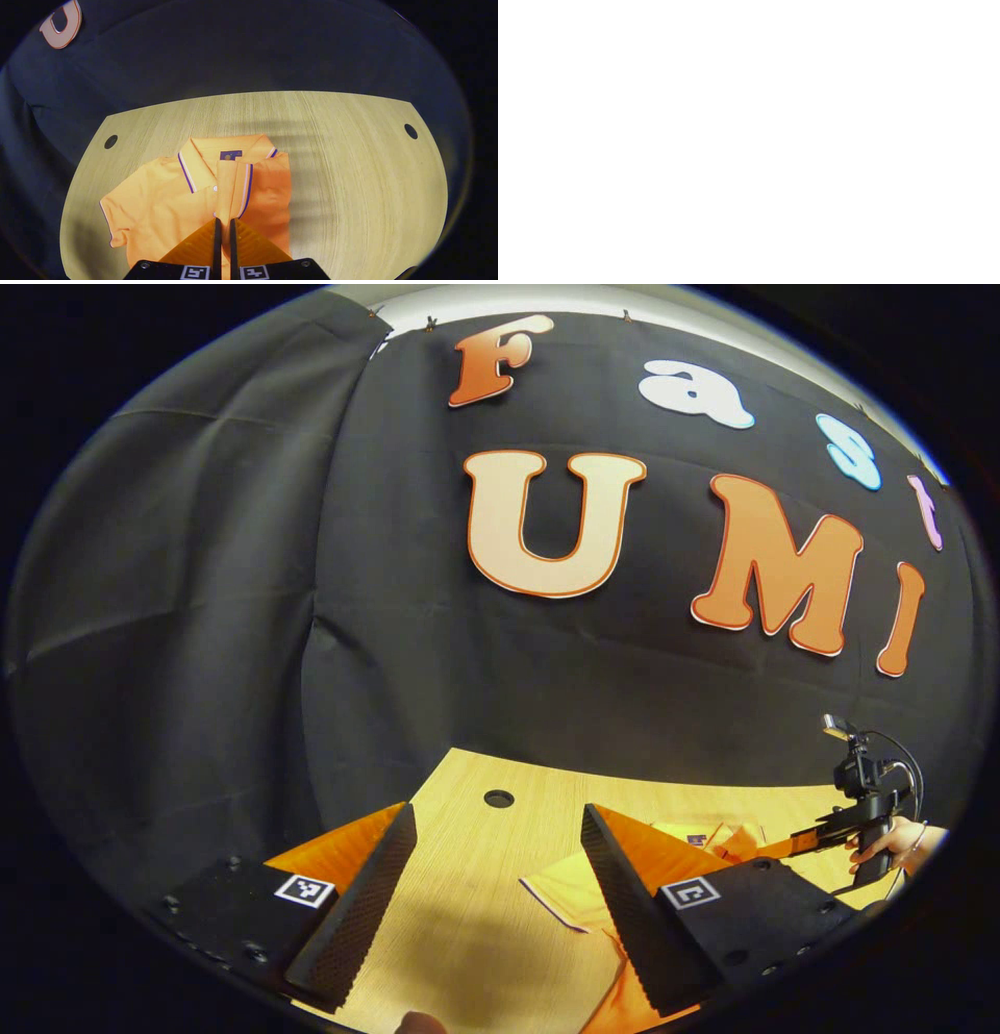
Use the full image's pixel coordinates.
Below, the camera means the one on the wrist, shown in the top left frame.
* **range the striped collar at pixel [200, 162] to the wooden table at pixel [355, 169] (meters):** 0.275
* **nearer to lens (the wooden table at pixel [355, 169] / the spot at pixel [250, 75]):** wooden table at pixel [355, 169]
* **depth at the striped collar at pixel [200, 162] (meters):** 0.272
* **more distant: the orange polo shirt at pixel [159, 205] or the spot at pixel [172, 233]:** orange polo shirt at pixel [159, 205]
* **direct distance the spot at pixel [220, 238]–the orange polo shirt at pixel [159, 205] (meters):** 0.183
